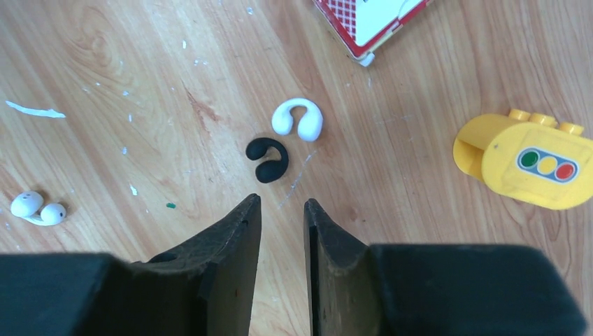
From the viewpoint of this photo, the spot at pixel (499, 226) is 19.2 cm away.
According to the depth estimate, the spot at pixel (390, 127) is 17.4 cm from the camera.
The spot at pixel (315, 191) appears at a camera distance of 18.8 cm.
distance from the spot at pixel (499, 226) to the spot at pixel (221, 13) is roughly 21.2 cm
